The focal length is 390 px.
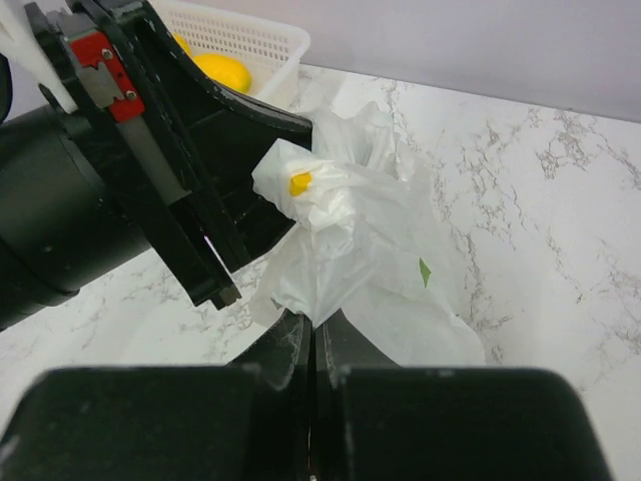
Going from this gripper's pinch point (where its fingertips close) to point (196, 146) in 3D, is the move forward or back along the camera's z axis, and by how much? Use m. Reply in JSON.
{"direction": "back", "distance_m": 0.018}

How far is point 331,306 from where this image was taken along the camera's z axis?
0.120 meters

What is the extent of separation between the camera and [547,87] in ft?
1.889

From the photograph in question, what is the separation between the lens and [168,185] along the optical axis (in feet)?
0.381

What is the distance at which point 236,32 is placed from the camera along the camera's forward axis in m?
0.632

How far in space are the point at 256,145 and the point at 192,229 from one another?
1.59 inches

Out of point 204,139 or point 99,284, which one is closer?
point 204,139

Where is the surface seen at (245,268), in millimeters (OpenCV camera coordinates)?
(-93, 34, 501)

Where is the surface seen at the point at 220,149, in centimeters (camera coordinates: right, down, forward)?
(-3.5, -3.3, 13.9)

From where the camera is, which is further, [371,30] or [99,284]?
[371,30]

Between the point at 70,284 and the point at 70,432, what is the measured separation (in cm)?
11.8

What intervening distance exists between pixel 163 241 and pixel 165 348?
384mm

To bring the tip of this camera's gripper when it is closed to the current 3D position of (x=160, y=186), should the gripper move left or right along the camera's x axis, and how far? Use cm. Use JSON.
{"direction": "left", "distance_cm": 4.4}

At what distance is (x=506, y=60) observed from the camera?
0.567 meters

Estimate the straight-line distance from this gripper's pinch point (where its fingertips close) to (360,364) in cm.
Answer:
7.1

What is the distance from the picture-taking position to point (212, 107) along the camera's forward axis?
126mm

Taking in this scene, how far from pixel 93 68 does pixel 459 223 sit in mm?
469

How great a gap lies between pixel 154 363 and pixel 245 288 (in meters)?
0.135

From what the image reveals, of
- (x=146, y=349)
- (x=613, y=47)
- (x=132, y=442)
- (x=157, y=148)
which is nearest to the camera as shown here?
(x=132, y=442)

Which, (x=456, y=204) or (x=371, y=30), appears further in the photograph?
(x=371, y=30)

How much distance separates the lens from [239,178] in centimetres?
15.2

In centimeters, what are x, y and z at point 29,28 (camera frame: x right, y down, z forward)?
(-6.4, -4.7, 8.6)

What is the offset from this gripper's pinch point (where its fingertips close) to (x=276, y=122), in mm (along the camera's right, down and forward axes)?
(-14, -66, 2)

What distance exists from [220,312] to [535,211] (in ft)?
1.352

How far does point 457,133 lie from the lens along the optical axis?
574 mm

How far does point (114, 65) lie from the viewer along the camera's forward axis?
0.092 meters

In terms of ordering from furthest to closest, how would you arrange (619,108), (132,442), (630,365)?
(619,108) → (630,365) → (132,442)
